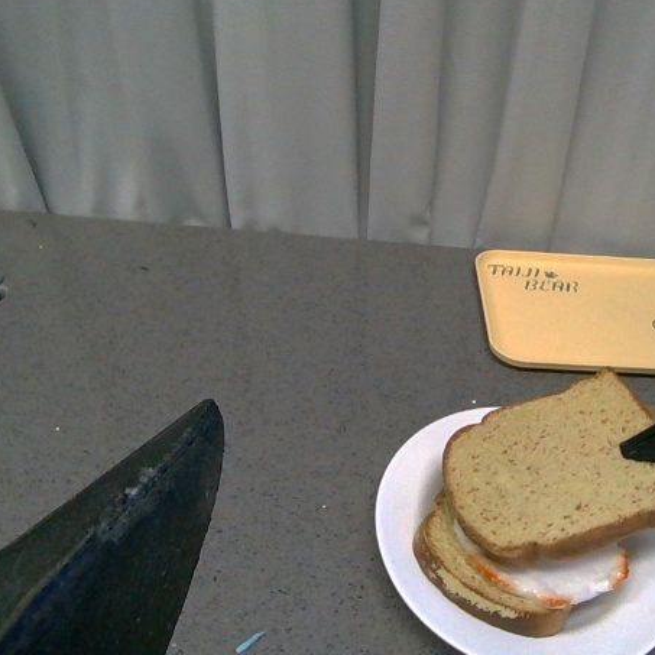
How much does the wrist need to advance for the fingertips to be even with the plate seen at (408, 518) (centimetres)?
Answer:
18.2 cm
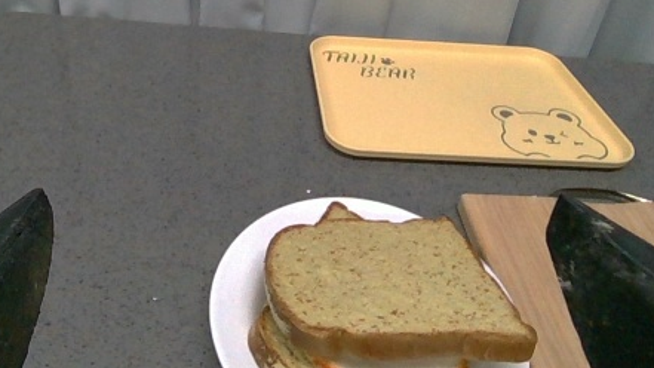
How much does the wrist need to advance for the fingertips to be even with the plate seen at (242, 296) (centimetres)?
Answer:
19.4 cm
